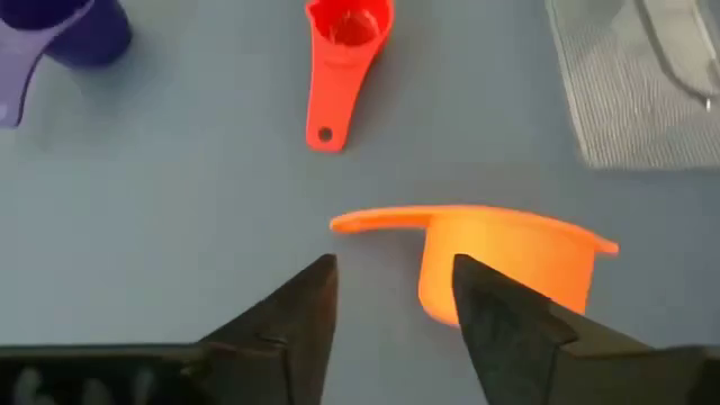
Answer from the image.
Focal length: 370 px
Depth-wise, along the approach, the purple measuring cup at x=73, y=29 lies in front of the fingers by 17 centimeters.
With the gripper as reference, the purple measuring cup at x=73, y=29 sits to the left.
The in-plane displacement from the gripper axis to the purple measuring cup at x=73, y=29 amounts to 21 centimeters left and 8 centimeters up.
